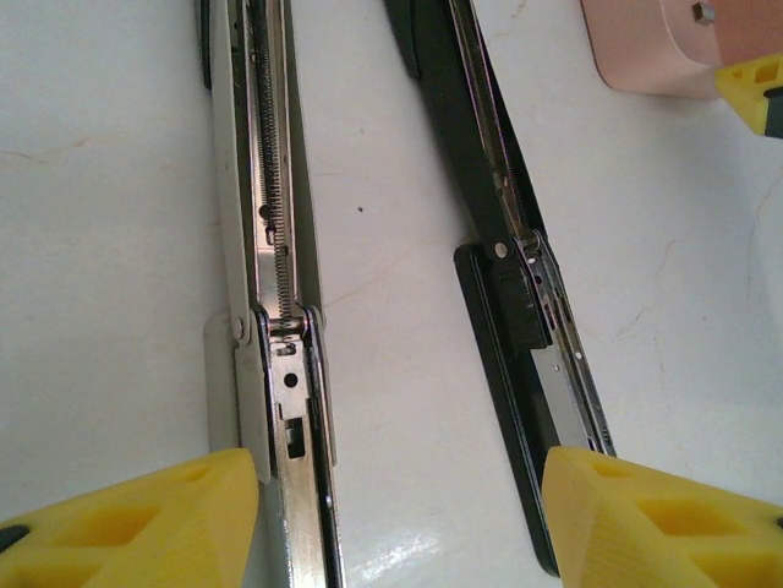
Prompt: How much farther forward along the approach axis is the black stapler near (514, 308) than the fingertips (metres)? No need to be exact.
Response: 0.10 m in the pointing direction.

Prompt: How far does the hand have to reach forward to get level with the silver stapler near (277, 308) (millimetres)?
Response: It's 49 mm.

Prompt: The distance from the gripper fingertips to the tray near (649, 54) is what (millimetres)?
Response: The fingertips are 264 mm from the tray near (649, 54).

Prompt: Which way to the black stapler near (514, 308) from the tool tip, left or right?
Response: Right!

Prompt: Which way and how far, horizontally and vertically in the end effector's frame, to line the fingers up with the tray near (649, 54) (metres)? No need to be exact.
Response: To center the tray near (649, 54) on the tool axis, the gripper moves 0.13 m to the right and 0.08 m up.

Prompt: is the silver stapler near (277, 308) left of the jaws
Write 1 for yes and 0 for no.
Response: 1

